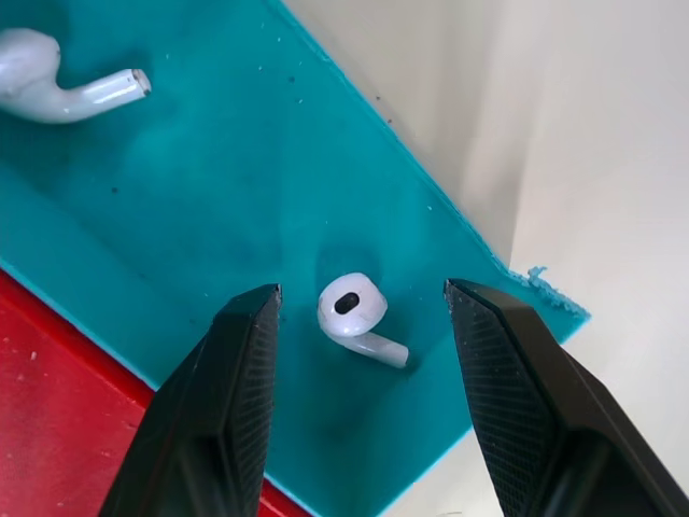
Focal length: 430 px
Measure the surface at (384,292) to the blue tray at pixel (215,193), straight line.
Close to 2.2 in.
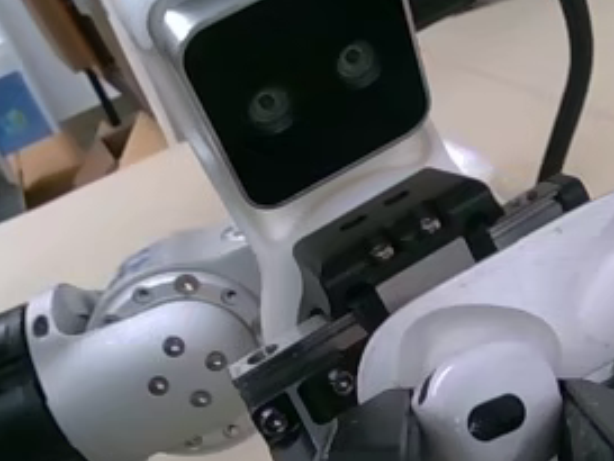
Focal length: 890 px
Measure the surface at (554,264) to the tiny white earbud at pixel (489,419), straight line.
Close to 1.1 in.
